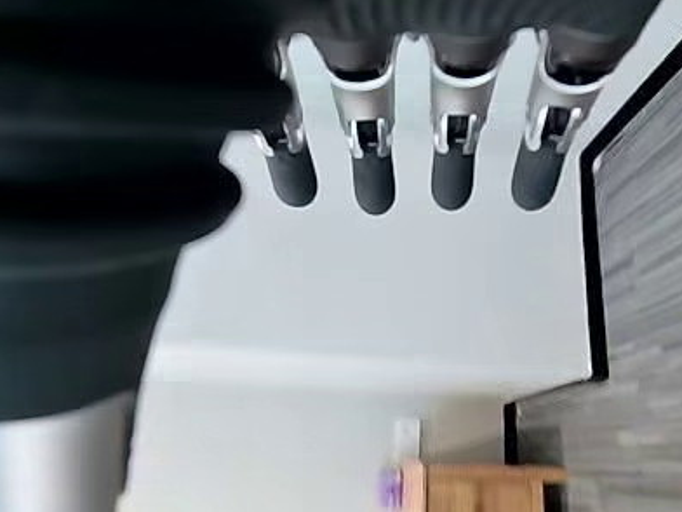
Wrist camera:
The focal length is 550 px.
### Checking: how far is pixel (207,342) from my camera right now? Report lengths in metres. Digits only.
1.162

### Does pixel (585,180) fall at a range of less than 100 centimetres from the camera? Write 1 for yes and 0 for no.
0

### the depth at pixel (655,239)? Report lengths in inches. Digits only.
43.0

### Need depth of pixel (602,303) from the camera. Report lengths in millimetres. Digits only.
1243

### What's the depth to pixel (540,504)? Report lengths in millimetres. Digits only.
1280

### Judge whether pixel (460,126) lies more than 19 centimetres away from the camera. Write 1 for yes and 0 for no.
0

